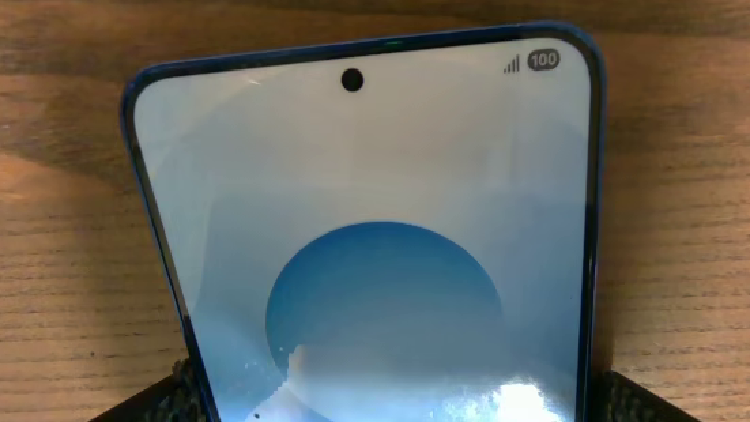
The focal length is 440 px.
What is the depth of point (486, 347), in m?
0.082
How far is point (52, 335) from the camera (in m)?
0.092
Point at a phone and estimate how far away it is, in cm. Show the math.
Position in the image: (368, 170)
Endpoints: (161, 253), (594, 253)
Size in pixels = 594 − 161 = 433 px
True size ≈ 7.6 cm
Distance from the camera = focal length × true size / size in pixels = 440 × 7.6 / 433 = 7.7 cm
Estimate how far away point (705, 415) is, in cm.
9.8
